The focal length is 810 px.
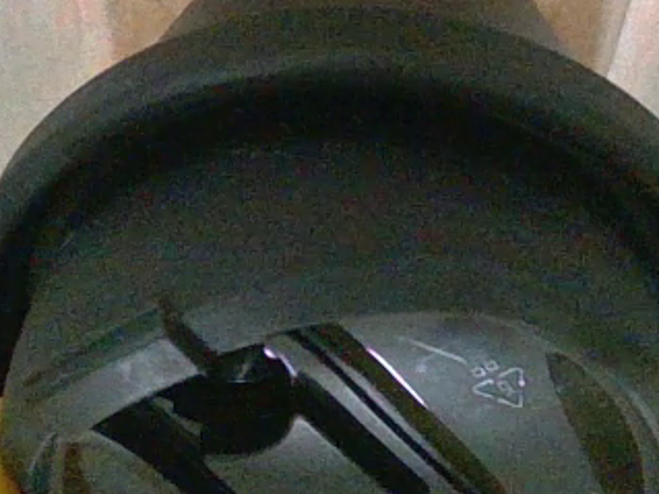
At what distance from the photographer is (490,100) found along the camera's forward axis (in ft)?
0.24

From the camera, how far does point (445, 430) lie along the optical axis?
0.07m

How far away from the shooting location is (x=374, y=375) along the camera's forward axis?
0.230ft

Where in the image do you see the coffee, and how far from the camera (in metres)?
(343, 284), 0.064 metres

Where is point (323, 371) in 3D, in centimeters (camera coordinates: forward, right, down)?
(7.0, 0.0, 1.0)

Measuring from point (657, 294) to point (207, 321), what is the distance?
45mm

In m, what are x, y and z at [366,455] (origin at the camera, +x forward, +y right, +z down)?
(0.076, 0.003, 0.019)

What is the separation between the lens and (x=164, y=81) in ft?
0.24

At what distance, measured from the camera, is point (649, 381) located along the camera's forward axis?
7.0cm

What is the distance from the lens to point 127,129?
76mm

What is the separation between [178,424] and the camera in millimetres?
76

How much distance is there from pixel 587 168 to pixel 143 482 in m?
0.05

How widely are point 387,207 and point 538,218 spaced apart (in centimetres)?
1.4

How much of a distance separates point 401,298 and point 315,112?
2.2cm

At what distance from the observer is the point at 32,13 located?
8.61 inches
